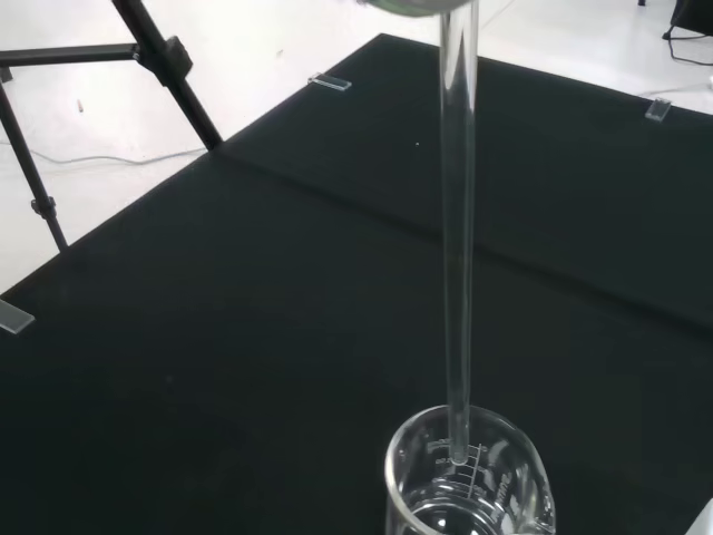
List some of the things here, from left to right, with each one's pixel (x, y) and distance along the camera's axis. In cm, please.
- black tripod: [168, 60]; 62.8 cm
- clear glass beaker: [502, 487]; 32.6 cm

